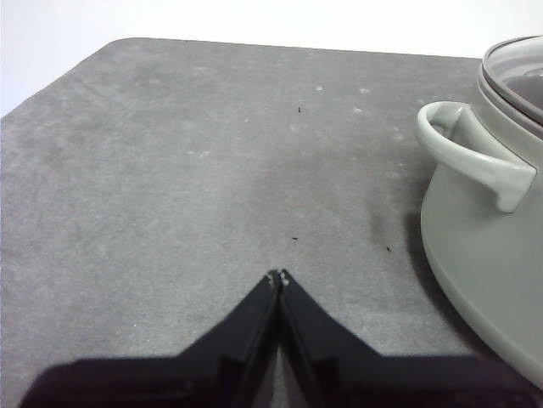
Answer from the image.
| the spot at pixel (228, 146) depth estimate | 16.2 inches |
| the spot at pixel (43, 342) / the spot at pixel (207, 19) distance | 24.7 inches |
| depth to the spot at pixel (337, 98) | 21.0 inches |
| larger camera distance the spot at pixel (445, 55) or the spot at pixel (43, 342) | the spot at pixel (445, 55) |
